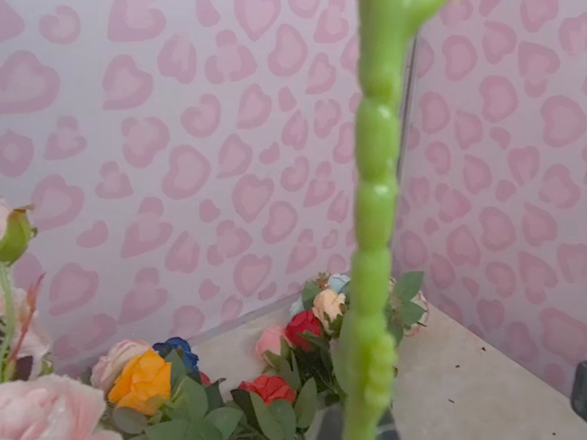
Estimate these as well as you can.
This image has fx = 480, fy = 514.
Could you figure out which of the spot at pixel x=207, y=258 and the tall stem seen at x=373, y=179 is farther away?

the spot at pixel x=207, y=258

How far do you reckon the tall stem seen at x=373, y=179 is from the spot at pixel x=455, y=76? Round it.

approximately 80cm

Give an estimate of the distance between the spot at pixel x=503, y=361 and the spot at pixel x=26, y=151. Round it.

approximately 70cm

